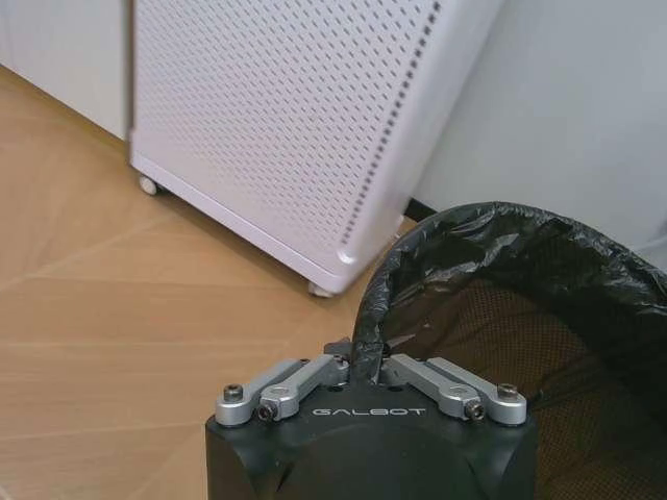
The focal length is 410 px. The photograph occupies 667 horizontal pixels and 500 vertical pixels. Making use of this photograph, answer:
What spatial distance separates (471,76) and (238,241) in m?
0.668

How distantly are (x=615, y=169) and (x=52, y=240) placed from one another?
1.174 meters

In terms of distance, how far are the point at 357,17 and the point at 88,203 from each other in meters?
0.666

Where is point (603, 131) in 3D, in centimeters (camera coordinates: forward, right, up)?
(89.6, 59.0, 27.6)

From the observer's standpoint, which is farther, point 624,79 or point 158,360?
point 624,79

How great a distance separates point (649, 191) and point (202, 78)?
3.141ft

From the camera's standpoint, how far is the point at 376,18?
53.1cm

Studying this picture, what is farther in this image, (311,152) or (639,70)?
(639,70)

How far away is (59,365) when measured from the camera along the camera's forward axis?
585mm

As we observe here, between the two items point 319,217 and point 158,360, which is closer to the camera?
point 158,360

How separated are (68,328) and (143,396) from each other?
0.557 ft

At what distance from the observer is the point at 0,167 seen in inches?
34.16

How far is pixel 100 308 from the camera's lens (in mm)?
674

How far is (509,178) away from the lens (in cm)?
103.3

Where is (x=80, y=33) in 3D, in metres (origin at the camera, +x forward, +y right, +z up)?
(0.859, -0.537, 0.472)

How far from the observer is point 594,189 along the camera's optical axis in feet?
3.121

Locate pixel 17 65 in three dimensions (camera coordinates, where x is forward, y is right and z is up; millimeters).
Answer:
(1024, -799, 483)

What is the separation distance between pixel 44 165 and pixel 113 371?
0.588 meters

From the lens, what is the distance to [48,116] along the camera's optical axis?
42.30 inches

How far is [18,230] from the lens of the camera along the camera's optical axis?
75.0cm

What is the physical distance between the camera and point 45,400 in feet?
1.786

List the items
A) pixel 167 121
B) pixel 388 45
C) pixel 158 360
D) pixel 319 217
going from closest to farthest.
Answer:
pixel 388 45, pixel 158 360, pixel 319 217, pixel 167 121

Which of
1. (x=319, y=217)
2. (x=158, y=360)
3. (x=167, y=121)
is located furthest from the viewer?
(x=167, y=121)
